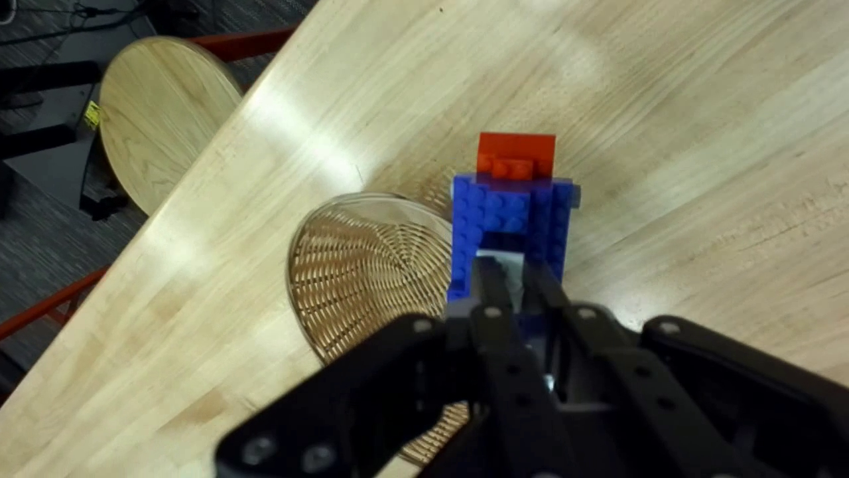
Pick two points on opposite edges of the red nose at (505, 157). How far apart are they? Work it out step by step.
Real size ~ 3.0 cm
Edge pixels: (477, 156), (553, 159)
Apparent size = sqrt((553 - 477)**2 + (159 - 156)**2) = 76 px
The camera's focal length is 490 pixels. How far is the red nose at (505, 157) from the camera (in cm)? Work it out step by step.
Distance from the camera = focal length * real size / apparent size = 490 * 3.0 / 76 = 19.3 cm
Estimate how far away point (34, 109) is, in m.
1.65
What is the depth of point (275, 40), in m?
0.97
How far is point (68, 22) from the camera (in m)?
1.27
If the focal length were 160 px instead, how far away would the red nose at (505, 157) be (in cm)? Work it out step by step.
Distance from the camera = focal length * real size / apparent size = 160 * 3.0 / 76 = 6.3 cm
